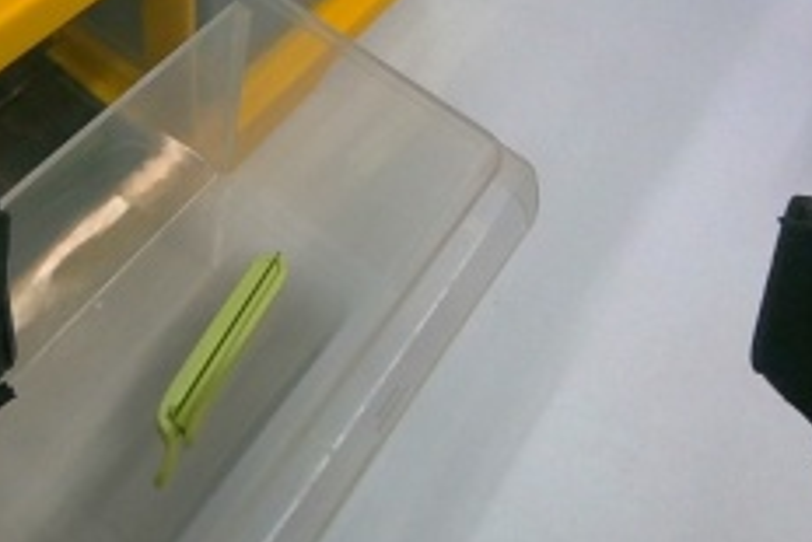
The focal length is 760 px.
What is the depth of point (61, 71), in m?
0.248
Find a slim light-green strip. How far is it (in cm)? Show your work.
Pixel: (225, 351)
Opposite edges: (162, 443), (273, 253)
Size in the image = √((273 − 162)² + (443 − 253)²) = 220 px
Actual size ≈ 5.6 cm
Distance from the camera = focal length × actual size ÷ size in the image = 760 × 5.6 ÷ 220 = 19.3 cm
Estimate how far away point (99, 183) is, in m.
0.167
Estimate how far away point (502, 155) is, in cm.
15.1
